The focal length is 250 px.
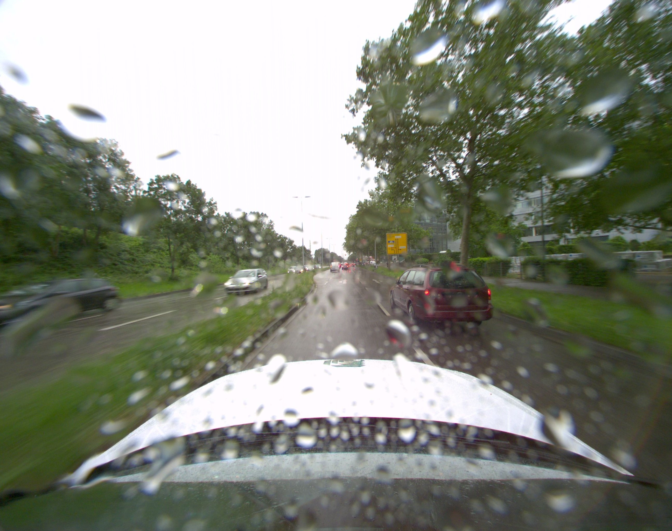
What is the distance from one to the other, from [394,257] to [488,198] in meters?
17.4

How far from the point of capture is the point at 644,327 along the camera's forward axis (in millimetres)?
4489

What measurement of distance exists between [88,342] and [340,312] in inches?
242

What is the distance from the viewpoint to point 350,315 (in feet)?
24.8

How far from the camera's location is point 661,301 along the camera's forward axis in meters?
8.88

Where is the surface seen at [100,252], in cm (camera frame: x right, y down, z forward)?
(-2358, -110, 2464)

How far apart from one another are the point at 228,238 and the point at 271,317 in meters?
35.7

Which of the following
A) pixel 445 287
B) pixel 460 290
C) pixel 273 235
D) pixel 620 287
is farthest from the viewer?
pixel 273 235

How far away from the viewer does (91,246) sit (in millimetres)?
25599

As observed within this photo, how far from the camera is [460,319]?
4.40 m

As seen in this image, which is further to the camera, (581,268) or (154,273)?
(154,273)

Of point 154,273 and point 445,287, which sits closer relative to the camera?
point 445,287

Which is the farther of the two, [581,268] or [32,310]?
[581,268]

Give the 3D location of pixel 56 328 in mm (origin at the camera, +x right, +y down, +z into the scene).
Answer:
(-8513, 1909, 7545)

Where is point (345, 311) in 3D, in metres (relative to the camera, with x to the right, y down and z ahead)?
(0.16, 1.53, 8.21)

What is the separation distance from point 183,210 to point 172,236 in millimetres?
2525

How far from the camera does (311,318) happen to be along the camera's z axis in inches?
287

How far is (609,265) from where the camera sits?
43.0 feet

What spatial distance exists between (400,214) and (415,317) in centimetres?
3437

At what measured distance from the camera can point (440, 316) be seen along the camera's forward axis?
4957 millimetres

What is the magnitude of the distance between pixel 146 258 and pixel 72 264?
930 cm

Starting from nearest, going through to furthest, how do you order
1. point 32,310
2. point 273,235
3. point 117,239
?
point 32,310, point 117,239, point 273,235

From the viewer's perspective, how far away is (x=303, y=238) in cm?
3256
